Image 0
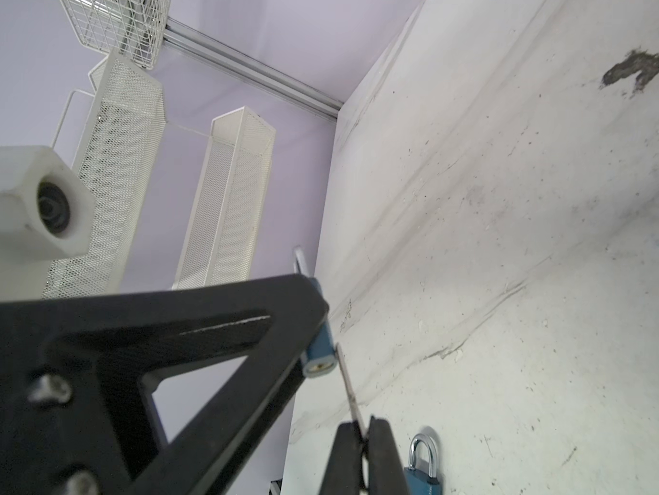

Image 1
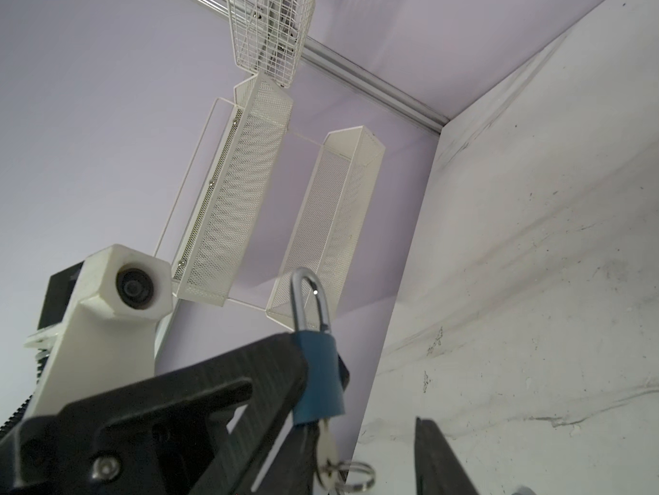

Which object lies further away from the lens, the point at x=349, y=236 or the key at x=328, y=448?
The point at x=349, y=236

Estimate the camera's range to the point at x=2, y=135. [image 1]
About 552 millimeters

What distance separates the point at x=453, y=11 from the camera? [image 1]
About 479 millimeters

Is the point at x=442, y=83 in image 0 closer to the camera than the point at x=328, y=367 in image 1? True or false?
False

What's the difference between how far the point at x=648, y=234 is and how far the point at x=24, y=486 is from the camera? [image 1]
About 132 millimeters

